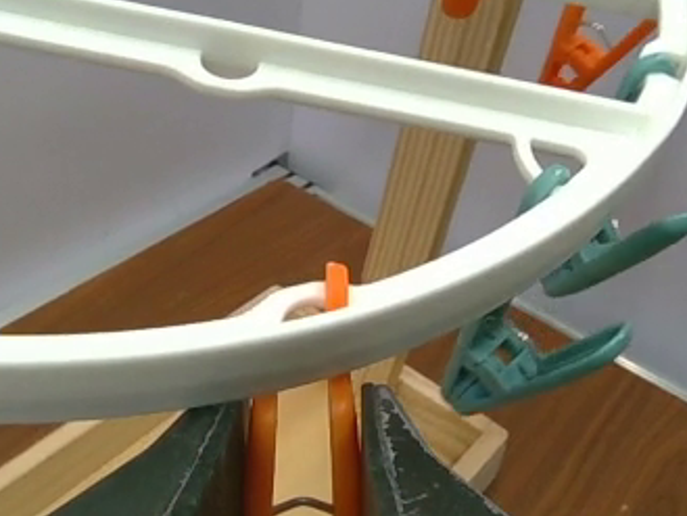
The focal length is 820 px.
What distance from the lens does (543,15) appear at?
0.716 metres

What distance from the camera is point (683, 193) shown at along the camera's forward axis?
27.69 inches

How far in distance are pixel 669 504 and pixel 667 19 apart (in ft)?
1.770

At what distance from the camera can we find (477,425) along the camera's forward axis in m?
0.604

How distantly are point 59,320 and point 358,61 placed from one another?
605mm

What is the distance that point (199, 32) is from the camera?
0.171m

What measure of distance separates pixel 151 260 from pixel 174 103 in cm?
15.6

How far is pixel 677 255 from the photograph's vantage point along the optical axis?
0.733 meters

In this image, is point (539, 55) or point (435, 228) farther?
point (539, 55)

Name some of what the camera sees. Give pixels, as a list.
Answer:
- teal peg (510, 368)

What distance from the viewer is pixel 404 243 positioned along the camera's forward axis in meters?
0.536

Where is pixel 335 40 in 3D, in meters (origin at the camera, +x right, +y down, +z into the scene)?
(-0.009, -0.235, 0.883)

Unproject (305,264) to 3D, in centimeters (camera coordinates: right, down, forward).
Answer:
(-3.7, 0.6, 81.9)

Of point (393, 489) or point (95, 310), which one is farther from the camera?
point (95, 310)

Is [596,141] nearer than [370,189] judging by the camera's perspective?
Yes

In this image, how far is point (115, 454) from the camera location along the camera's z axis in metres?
0.594

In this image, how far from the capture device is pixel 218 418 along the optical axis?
12.0 centimetres

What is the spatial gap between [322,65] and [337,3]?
28.44 inches
